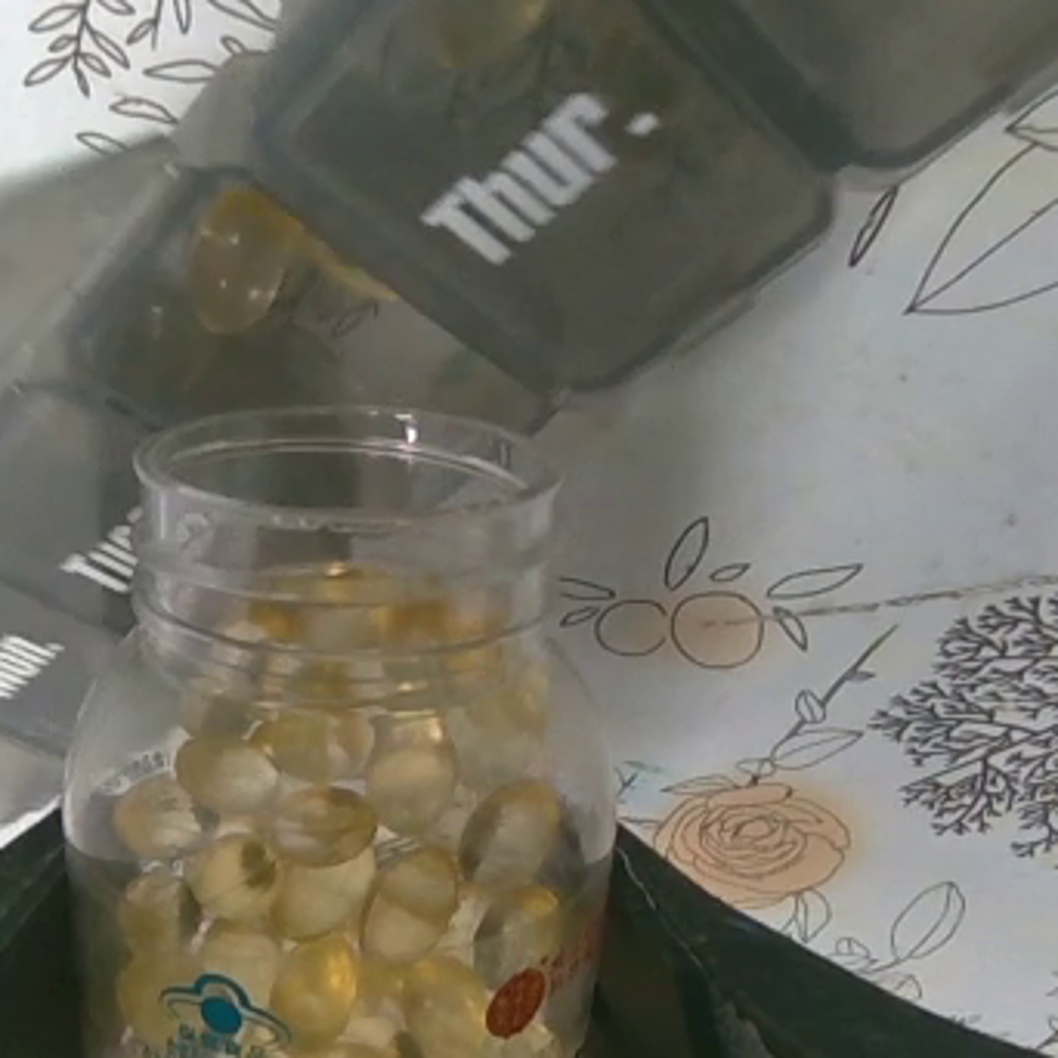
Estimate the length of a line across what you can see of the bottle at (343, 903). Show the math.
Real size ≈ 4.6 cm
Opposite edges: (77, 909), (600, 899)
Size in pixels = sqrt((600 - 77)^2 + (909 - 899)^2) = 523 px
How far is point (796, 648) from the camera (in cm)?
14.7
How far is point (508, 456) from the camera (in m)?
0.108
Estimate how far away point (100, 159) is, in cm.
12.2
